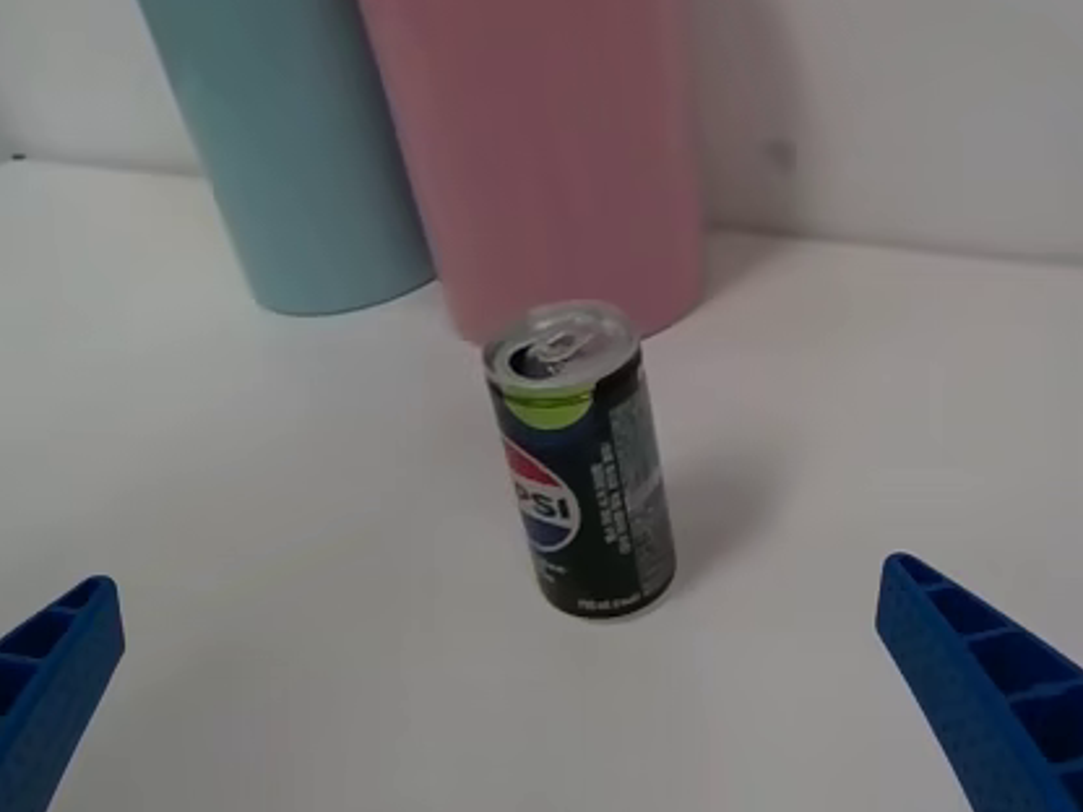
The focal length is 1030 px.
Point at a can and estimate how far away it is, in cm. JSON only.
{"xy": [579, 469], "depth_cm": 32.9}
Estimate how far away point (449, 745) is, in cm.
33.1
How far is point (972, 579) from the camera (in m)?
0.344
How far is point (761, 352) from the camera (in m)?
0.489
